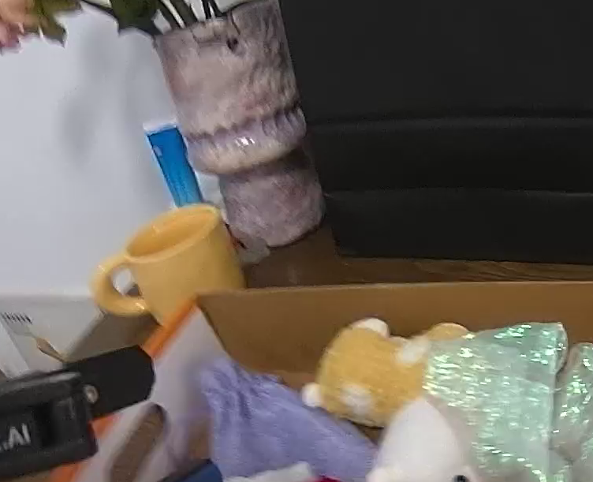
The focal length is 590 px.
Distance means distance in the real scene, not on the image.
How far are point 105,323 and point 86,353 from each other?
0.05m

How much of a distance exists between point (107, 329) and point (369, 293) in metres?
0.32

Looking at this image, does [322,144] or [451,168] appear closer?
[451,168]

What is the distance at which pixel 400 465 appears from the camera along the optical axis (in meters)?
0.26

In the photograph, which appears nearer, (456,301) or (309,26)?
(456,301)

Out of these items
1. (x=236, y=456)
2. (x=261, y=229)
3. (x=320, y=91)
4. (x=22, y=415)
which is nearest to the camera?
(x=22, y=415)

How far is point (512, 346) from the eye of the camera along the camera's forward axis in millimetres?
258

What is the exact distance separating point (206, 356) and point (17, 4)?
342 millimetres

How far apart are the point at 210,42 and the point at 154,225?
0.18 metres

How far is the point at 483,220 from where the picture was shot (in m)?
0.46

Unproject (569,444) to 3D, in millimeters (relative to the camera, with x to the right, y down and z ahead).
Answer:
(123, 91, 234)

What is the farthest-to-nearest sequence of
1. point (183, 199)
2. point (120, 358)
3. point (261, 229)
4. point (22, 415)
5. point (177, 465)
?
point (183, 199)
point (261, 229)
point (177, 465)
point (120, 358)
point (22, 415)

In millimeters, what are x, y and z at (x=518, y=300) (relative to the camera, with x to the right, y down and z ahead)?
(127, 33, 319)

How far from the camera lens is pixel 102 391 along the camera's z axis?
162mm

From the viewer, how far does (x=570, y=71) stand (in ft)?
1.19

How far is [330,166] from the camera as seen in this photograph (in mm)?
506

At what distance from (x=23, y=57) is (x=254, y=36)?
0.48 meters

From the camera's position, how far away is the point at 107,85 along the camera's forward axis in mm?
749

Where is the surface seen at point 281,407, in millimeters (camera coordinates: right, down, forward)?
(-10, 100, 347)

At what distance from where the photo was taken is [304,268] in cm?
55.4

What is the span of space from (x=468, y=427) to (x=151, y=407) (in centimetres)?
20.2

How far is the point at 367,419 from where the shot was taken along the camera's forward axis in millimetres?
321

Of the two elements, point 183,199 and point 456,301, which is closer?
point 456,301
